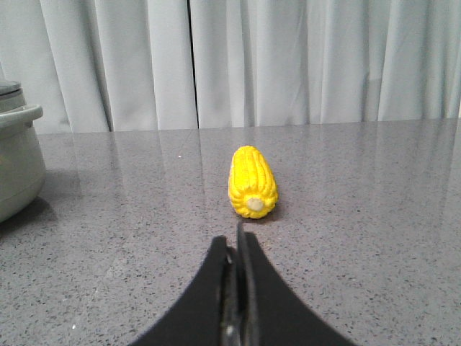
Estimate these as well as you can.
**Write the position of the corn relative to the camera as x, y, z, in cm, using the axes x right, y up, z backward.**
(2.6, -3.0, -35.6)

